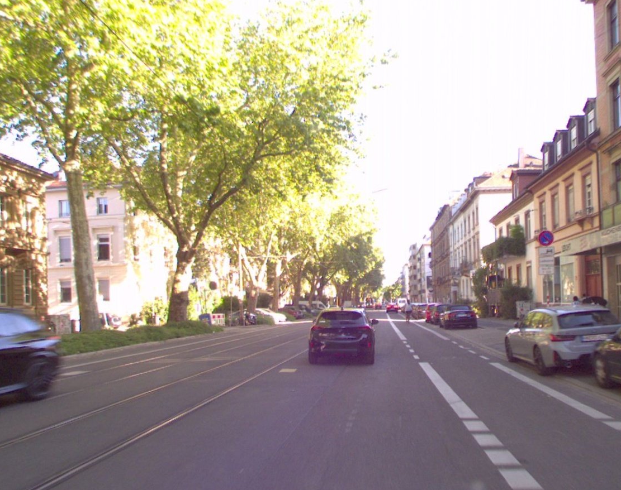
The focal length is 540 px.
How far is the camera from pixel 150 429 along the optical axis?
21.5 ft

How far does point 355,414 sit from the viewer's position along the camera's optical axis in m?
7.15

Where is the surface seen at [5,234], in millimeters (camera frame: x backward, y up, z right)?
(-32746, 428, -17136)

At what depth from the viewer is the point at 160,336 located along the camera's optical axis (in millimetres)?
26654

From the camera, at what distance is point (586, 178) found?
25.5 m

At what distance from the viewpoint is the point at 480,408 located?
7.28 m

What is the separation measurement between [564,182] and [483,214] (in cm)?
2378

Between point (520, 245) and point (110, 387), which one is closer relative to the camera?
point (110, 387)

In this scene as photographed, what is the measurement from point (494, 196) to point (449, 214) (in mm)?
24351

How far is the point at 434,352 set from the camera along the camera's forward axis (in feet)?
54.1

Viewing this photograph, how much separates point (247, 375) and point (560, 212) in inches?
917

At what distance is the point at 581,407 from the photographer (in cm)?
732

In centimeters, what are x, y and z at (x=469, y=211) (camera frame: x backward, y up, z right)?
(-5933, 357, 1781)

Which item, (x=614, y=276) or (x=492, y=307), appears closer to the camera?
(x=614, y=276)

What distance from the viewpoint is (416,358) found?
48.9ft

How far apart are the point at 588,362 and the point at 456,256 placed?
62.7 m

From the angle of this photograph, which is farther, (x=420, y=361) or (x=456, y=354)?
(x=456, y=354)

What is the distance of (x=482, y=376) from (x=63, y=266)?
153ft

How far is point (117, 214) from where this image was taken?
49.9 m

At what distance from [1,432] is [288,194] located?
92.3ft

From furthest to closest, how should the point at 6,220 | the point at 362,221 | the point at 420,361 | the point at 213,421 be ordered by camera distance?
the point at 362,221 → the point at 6,220 → the point at 420,361 → the point at 213,421

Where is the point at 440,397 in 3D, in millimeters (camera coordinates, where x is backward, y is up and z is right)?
(-8292, -2406, 2096)

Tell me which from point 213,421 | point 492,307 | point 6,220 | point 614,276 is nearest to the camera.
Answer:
point 213,421
